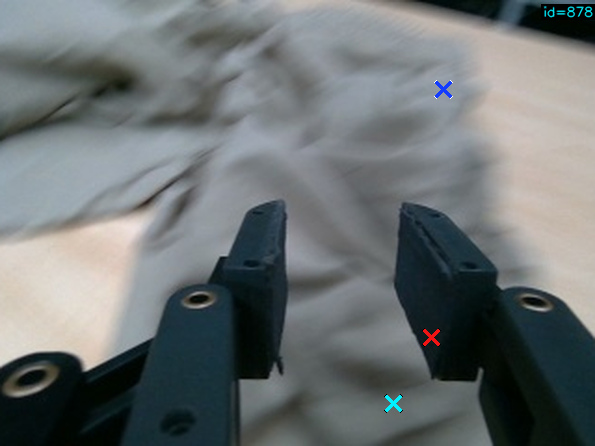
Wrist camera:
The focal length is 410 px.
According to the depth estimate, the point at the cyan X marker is 16.8cm from the camera.
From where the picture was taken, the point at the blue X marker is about 31.4cm away.
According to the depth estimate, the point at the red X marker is 8.1cm from the camera.
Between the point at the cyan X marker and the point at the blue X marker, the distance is 24.4cm.
